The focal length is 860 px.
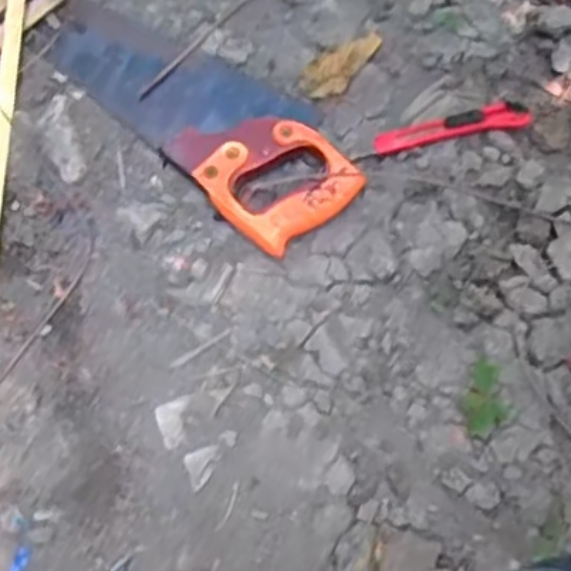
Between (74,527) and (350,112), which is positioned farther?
(350,112)

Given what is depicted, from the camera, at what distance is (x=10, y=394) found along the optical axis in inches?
28.70

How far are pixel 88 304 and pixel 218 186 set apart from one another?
15.3cm

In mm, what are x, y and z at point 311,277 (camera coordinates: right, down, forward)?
(23, -7, 745)

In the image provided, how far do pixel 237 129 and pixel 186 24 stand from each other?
122 mm

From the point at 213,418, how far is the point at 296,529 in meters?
0.114

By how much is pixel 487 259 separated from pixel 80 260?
1.173 feet

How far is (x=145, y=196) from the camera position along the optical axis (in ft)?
2.534

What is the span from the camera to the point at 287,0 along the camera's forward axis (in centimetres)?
83.2

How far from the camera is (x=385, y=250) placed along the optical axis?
75.3cm

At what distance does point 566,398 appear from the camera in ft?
2.311

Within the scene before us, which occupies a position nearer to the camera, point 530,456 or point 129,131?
point 530,456

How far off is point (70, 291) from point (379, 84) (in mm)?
340

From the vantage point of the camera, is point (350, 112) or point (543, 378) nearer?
point (543, 378)

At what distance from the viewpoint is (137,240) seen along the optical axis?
757mm

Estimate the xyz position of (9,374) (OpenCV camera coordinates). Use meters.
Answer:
(-0.238, 0.076, 0.733)

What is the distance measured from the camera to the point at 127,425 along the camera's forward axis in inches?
28.50

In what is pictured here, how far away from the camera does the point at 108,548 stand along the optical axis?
70.2cm

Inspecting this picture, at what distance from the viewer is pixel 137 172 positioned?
0.774 meters

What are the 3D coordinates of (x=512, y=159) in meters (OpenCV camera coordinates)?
(0.204, -0.113, 0.773)

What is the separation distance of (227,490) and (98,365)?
0.502ft
